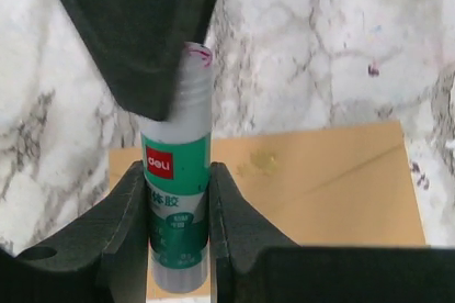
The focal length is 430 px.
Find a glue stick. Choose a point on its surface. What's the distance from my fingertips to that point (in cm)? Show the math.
Where the fingertips would meet: pixel (181, 173), depth ≈ 14.9 cm
Glue stick: pixel (177, 143), depth ≈ 11.0 cm
Ahead = object depth - fingertip depth = 11.0 - 14.9 = -3.9 cm
Right of the fingertips ≈ 0.1 cm
Down from the fingertips ≈ -1.2 cm
Total distance = sqrt(ahead^2 + right^2 + down^2) = sqrt((-3.9)^2 + 0.1^2 + (-1.2)^2) = 4.1 cm
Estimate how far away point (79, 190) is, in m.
0.329
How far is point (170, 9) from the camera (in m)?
0.095
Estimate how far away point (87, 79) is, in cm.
35.6
